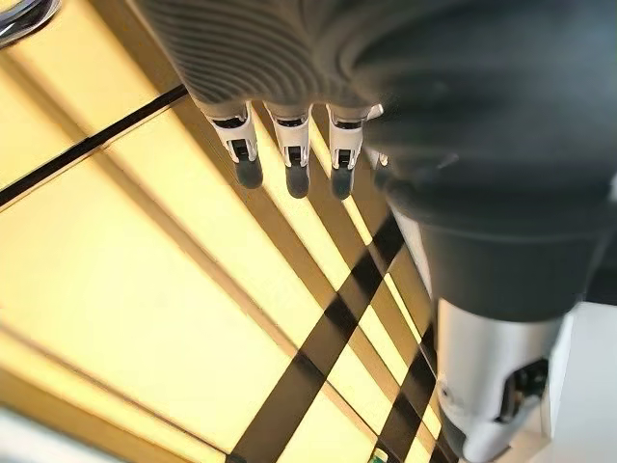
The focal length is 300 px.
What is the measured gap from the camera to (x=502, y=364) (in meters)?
0.095

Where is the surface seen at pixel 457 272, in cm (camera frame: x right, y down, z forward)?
(3.6, 0.6, 7.7)

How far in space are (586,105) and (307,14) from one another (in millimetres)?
48

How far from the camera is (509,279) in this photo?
2.90 inches

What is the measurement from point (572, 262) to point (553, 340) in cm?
3.6

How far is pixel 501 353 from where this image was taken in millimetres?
92

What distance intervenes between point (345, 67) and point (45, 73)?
0.317 m

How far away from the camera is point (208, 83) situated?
0.076m

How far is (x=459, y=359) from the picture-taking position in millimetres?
100

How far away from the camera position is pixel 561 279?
7.3 centimetres

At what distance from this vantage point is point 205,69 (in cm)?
7.2

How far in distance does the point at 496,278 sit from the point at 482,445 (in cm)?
8.7

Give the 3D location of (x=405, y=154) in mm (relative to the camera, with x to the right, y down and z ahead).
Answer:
(19, -20, 64)

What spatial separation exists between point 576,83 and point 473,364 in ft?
0.270

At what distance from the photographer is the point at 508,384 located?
0.330 ft

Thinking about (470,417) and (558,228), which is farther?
(470,417)

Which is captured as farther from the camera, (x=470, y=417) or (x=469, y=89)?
(x=470, y=417)

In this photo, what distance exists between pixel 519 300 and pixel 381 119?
5.8 centimetres

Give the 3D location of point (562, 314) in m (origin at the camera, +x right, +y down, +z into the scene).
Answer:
(0.068, 0.018, 0.083)

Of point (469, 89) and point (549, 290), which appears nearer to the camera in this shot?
point (469, 89)

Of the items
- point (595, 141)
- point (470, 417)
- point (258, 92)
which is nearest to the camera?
point (595, 141)

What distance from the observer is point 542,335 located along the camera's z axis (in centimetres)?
8.7

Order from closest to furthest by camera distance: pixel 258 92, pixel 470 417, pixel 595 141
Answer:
1. pixel 595 141
2. pixel 258 92
3. pixel 470 417
